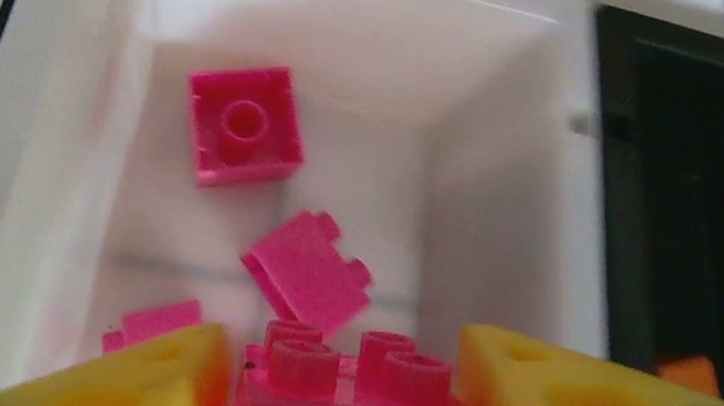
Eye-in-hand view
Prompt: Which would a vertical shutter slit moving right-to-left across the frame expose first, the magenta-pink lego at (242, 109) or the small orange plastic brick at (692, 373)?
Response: the small orange plastic brick

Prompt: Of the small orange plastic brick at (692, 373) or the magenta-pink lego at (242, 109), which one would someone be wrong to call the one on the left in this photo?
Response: the small orange plastic brick

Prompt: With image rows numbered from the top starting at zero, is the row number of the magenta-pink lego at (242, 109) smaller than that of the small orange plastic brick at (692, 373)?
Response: yes

